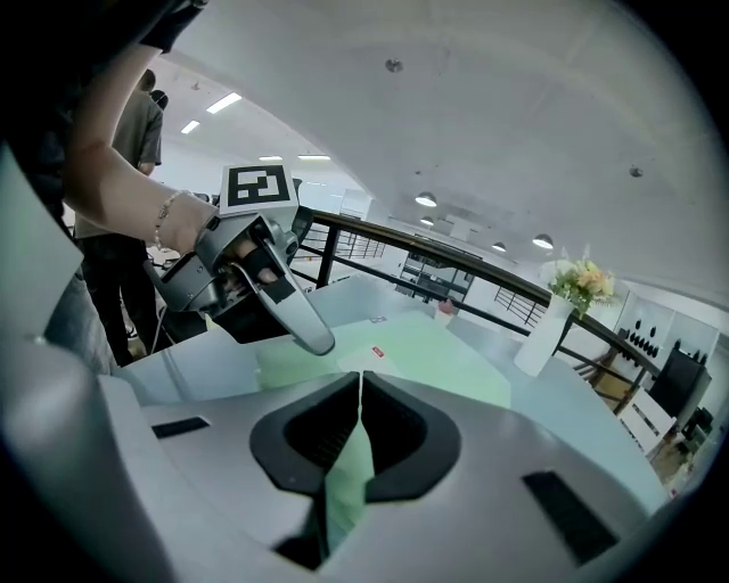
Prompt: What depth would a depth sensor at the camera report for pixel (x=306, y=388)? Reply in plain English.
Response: It's 3.0 inches away.

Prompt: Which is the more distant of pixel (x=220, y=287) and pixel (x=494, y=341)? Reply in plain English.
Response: Pixel (x=494, y=341).

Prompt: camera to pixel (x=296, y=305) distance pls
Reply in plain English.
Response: 5.1 inches, roughly.

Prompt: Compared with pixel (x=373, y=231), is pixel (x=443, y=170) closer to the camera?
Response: no

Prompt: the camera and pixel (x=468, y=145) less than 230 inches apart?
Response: yes

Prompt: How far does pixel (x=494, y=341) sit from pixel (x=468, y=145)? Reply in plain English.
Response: I'd say 149.0 inches.

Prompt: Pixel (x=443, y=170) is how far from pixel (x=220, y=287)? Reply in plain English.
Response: My estimate is 189.2 inches.

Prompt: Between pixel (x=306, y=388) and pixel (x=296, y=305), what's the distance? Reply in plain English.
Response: Around 2.7 inches, point to point.

